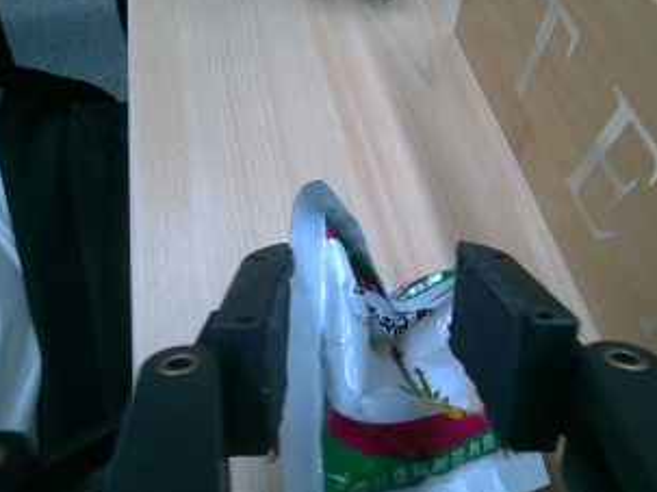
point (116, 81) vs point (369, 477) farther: Point (116, 81)
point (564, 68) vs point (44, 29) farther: Point (44, 29)
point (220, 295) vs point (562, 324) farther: Point (220, 295)
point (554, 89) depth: 147 millimetres
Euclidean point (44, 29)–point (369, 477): 1352 millimetres
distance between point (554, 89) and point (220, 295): 124 millimetres
